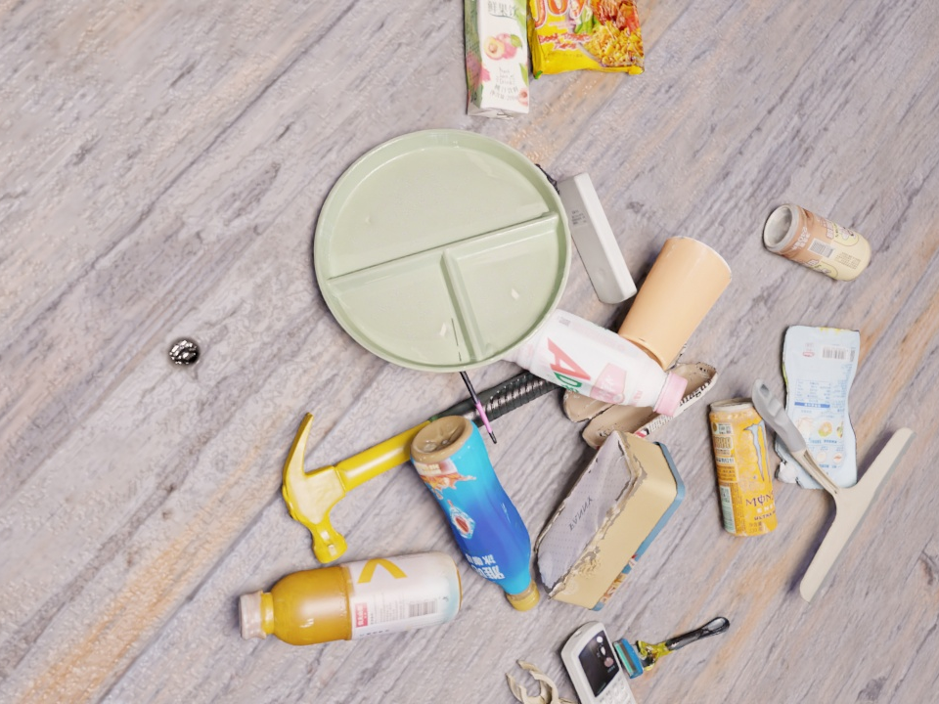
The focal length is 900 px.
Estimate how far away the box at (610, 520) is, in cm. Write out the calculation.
Edge pixels: (662, 444), (552, 599)
True span across the line of sight ≈ 18.2 cm
Span in the image = sqrt((662 - 552)^2 + (599 - 444)^2) = 190 px
Distance = focal length * true span / span in the image = 900 * 18.2 / 190 = 86.2 cm
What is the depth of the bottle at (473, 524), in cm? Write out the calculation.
Edge pixels: (433, 421), (533, 607)
True span across the line of sight ≈ 19.8 cm
Span in the image = sqrt((533 - 433)^2 + (607 - 421)^2) = 211 px
Distance = focal length * true span / span in the image = 900 * 19.8 / 211 = 84.5 cm
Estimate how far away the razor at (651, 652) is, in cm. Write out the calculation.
Edge pixels: (621, 667), (724, 616)
True span across the line of sight ≈ 12.5 cm
Span in the image = sqrt((724 - 621)^2 + (667 - 616)^2) = 115 px
Distance = focal length * true span / span in the image = 900 * 12.5 / 115 = 97.8 cm
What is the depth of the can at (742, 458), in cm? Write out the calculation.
Edge pixels: (733, 398), (751, 536)
True span across the line of sight ≈ 15.3 cm
Span in the image = sqrt((751 - 733)^2 + (536 - 398)^2) = 139 px
Distance = focal length * true span / span in the image = 900 * 15.3 / 139 = 99.1 cm
